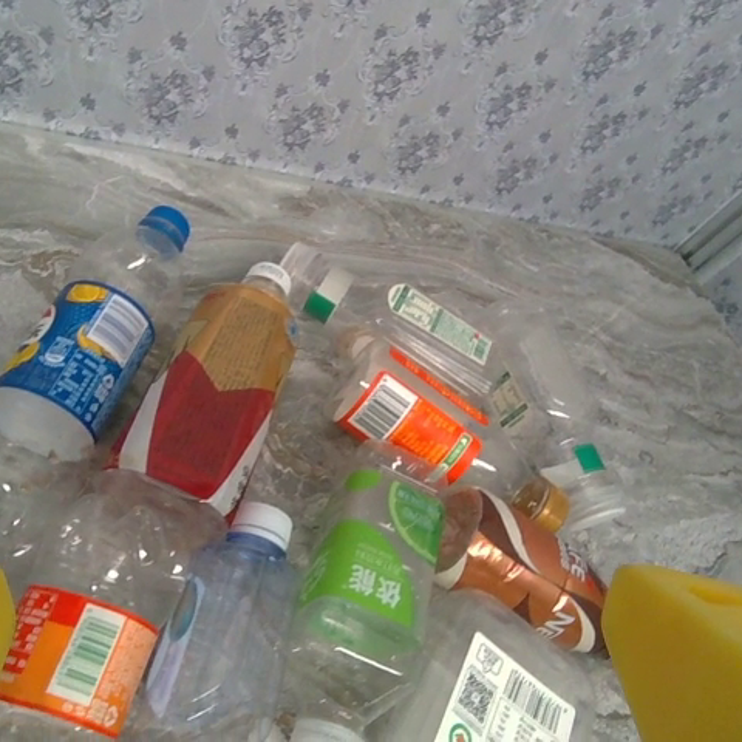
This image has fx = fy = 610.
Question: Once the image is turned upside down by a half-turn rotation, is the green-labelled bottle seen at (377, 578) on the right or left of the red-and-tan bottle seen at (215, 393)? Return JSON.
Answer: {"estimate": "left"}

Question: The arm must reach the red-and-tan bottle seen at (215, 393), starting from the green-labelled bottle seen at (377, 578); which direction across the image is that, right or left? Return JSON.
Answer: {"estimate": "left"}

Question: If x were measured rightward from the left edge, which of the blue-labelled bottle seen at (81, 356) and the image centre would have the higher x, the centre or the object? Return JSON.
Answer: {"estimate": "the centre"}

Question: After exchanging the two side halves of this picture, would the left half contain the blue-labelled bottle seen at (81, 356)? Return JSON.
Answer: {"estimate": "no"}

